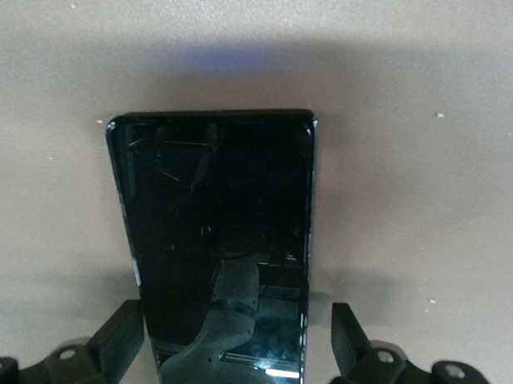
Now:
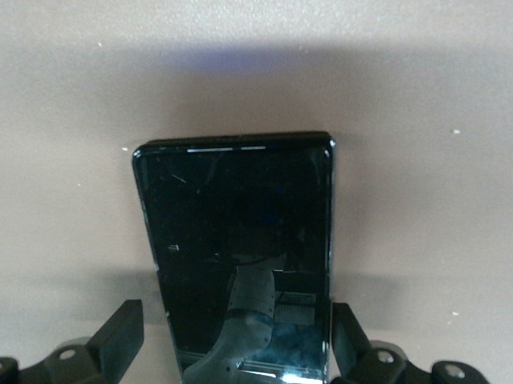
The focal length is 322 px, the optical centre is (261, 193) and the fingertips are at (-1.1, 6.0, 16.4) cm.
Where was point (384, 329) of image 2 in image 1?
[371, 325]
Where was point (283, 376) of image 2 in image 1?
[265, 369]
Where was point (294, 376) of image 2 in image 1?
[276, 369]
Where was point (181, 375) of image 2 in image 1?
[159, 366]
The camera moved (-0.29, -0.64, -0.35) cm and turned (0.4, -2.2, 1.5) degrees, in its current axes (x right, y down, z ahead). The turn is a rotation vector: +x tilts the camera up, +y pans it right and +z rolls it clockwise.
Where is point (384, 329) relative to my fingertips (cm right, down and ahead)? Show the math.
In image 1: (371, 325)
Lens distortion: small
Corrected for the turn = (371, 325) rotated by (-0.4, 2.2, -1.5) degrees = (389, 326)
Shift in x = 389 - 384 = 5 px, too small to triangulate
Depth ≈ 15.3 cm
Right of the camera = (x - centre x) · depth / focal length = (384 - 261) · 15.3 / 322 = 5.8 cm
Down from the camera = (y - centre y) · depth / focal length = (329 - 193) · 15.3 / 322 = 6.5 cm
From the fingertips = (right, down, depth) - fingertips = (5.8, 6.5, 15.3) - (-1.1, 6.0, 16.4) = (6.9, 0.5, -1.1) cm
Is that point where the fingertips would close? no
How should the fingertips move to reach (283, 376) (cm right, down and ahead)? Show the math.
In image 1: (265, 369)
Lens distortion: small
Corrected for the turn = (265, 369) rotated by (-0.4, 2.2, -1.5) degrees = (282, 372)
Shift in y = 372 - 376 = -4 px, too small to triangulate
Depth ≈ 14.5 cm
Right of the camera ≈ 1.0 cm
Down from the camera ≈ 8.4 cm
From the fingertips = (right, down, depth) - fingertips = (1.0, 8.4, 14.5) - (-1.1, 6.0, 16.4) = (2.1, 2.4, -1.9) cm
Is that point where the fingertips would close? no
